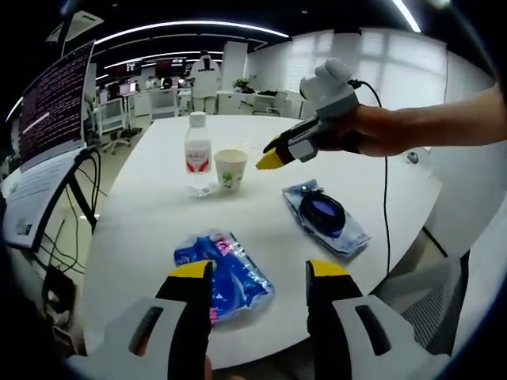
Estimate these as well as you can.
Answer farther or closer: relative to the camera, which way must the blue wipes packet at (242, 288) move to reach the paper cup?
farther

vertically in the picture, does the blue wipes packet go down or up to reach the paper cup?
up

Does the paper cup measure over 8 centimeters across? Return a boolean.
False

